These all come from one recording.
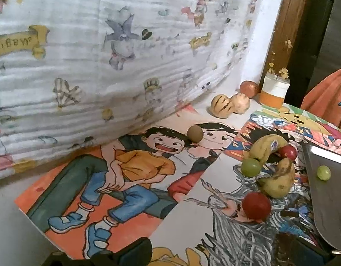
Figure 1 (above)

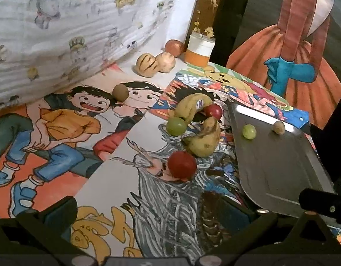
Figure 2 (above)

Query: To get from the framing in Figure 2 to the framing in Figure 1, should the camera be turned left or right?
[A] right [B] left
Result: B
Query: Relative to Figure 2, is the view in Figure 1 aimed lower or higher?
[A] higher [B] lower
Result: A
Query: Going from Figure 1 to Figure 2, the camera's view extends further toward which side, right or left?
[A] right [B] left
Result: A
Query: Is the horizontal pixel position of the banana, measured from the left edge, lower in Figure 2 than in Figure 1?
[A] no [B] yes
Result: B
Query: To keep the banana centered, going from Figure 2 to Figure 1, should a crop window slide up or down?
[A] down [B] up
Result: A
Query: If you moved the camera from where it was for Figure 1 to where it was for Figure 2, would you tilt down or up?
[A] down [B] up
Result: A
